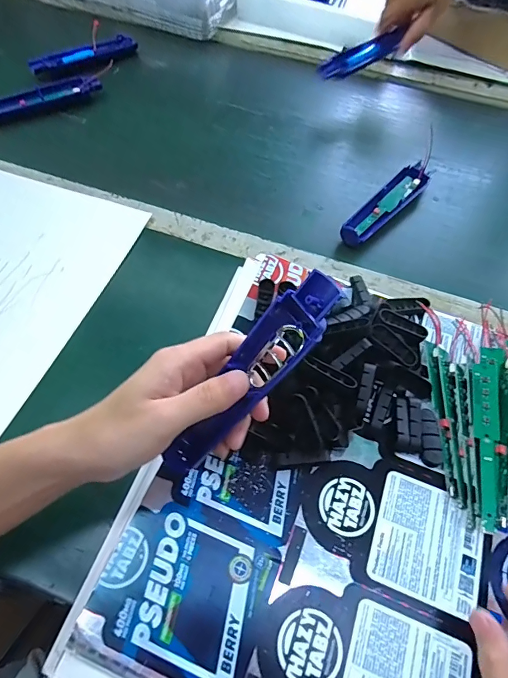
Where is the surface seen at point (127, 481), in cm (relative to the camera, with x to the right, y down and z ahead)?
(-10.3, 11.6, 33.9)

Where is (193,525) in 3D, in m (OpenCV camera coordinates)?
(-0.045, 0.141, 0.314)

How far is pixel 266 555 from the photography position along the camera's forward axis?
307 mm

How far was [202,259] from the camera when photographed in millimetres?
461

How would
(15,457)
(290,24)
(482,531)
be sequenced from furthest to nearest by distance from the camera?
(290,24) > (482,531) > (15,457)

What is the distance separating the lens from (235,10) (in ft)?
2.42

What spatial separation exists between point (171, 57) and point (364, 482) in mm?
747

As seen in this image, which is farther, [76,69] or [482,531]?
[76,69]

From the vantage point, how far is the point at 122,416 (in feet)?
0.82

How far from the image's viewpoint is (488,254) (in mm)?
502

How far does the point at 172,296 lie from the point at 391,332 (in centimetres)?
21.8

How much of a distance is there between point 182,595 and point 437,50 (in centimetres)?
86.6

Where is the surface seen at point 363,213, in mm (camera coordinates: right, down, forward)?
(132, -152, 503)

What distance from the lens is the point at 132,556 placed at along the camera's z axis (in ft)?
0.98

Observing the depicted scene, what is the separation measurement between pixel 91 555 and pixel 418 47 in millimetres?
865

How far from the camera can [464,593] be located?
0.982ft

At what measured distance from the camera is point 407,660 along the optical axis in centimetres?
27.7

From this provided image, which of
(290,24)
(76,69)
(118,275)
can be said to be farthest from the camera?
(290,24)

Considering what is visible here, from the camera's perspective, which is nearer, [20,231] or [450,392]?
[450,392]

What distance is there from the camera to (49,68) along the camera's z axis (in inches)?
24.87

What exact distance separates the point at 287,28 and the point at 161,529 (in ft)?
2.65

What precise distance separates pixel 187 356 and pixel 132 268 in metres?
0.21

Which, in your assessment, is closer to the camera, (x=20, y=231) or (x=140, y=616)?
(x=140, y=616)
